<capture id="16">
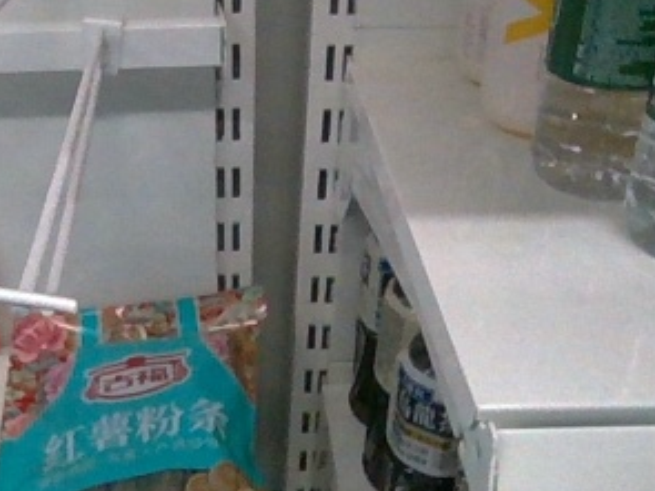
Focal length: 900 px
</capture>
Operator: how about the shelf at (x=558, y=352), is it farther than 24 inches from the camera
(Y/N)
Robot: N
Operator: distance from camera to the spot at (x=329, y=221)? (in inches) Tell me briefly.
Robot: Maybe 27.1 inches.
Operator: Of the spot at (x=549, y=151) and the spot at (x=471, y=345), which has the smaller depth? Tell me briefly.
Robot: The spot at (x=471, y=345).
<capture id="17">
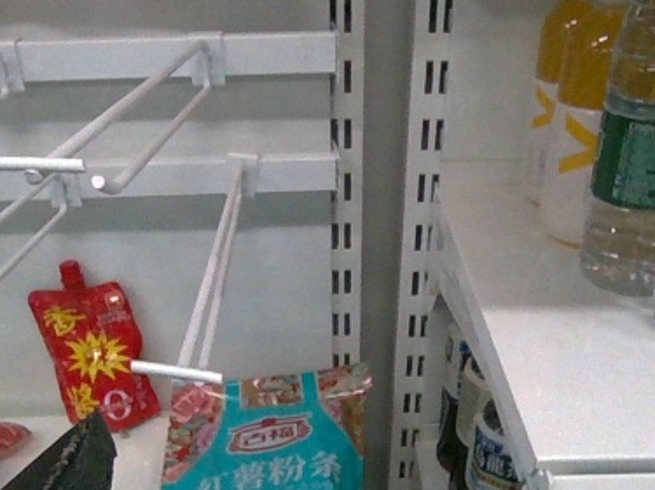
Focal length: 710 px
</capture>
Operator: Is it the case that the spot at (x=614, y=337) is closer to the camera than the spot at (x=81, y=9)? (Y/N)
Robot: Y
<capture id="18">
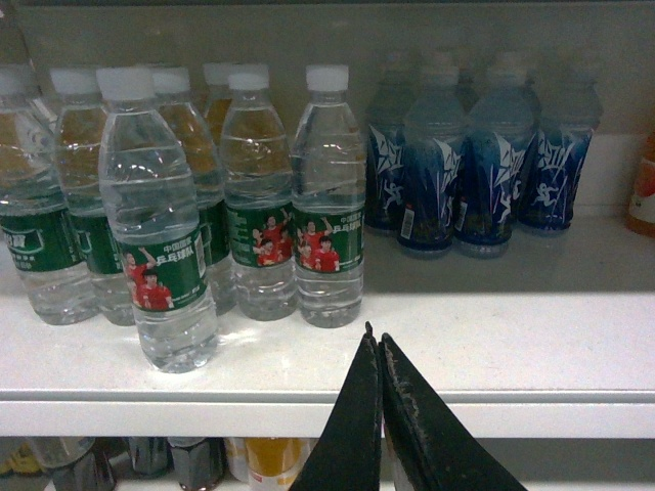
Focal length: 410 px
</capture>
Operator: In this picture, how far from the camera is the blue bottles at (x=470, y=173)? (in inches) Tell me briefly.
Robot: Roughly 18.4 inches.
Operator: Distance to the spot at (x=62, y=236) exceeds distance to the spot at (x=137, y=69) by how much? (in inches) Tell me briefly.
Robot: 4.0 inches behind.
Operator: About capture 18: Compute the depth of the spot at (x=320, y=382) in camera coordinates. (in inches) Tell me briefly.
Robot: Roughly 12.9 inches.
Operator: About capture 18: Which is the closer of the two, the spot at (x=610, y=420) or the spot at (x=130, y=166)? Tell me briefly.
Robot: Going with the spot at (x=130, y=166).
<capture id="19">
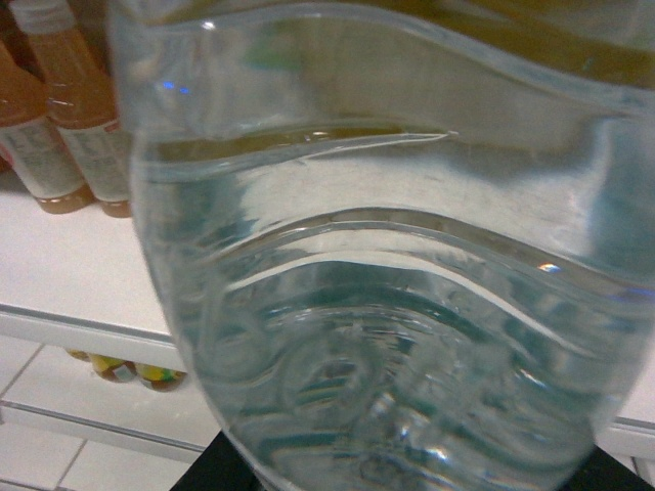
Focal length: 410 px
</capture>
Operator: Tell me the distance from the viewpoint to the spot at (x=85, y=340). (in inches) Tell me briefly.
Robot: Somewhere near 13.7 inches.
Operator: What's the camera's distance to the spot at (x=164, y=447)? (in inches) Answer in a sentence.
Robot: Its depth is about 22.3 inches.
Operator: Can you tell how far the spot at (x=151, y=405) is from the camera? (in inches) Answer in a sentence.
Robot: I'd estimate 23.3 inches.
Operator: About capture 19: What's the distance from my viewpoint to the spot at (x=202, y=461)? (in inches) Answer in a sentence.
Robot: It's about 2.6 inches away.
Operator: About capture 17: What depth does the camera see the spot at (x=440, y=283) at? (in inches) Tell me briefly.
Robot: Somewhere near 22.5 inches.
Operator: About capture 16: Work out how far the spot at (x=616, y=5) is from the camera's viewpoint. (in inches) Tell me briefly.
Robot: Depth: 16.1 inches.
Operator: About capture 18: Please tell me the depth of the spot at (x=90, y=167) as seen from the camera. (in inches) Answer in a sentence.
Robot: It's roughly 12.5 inches from the lens.
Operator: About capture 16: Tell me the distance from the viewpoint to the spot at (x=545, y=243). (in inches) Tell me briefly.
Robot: Somewhere near 17.0 inches.
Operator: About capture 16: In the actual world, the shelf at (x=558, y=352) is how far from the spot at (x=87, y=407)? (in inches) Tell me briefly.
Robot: Around 13.9 inches, point to point.
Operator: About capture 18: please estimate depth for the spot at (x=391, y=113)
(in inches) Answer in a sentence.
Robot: I'd say 18.9 inches.
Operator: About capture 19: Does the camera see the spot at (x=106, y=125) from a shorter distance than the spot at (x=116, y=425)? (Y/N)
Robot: Y
